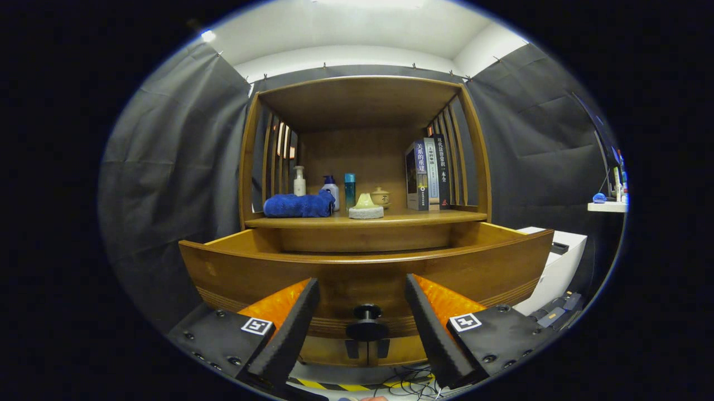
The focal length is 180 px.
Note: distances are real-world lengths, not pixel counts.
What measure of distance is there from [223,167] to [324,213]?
0.972 meters

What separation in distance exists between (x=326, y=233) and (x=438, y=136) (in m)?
0.506

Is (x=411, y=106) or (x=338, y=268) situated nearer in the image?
(x=338, y=268)

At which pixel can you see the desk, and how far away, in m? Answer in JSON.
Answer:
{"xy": [365, 221], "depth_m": 0.364}

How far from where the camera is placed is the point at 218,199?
0.853m

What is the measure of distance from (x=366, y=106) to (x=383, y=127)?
8.15 inches

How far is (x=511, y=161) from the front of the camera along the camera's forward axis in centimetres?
100.7

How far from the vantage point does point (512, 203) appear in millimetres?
1005

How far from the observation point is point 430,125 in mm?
667

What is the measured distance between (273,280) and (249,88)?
1.852m

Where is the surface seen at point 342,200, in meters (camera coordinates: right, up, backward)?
(-0.078, 0.003, -0.732)

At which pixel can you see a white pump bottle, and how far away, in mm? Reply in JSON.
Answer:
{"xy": [299, 181], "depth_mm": 659}

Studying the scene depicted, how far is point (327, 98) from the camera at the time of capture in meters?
0.464

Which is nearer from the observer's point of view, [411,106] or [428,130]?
[411,106]

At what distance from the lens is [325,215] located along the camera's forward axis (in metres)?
0.446

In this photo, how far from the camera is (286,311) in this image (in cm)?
8.5

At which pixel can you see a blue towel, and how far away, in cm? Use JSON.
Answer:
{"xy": [299, 205], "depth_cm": 42.7}

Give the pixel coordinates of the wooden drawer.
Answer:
[365,273]

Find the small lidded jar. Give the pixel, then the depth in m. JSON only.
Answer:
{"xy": [380, 197], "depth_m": 0.629}

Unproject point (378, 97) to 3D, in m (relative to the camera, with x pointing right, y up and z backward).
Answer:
(0.052, 0.376, -0.472)

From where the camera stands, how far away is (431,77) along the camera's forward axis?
125.7cm

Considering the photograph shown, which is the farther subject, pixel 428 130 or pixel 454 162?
pixel 428 130
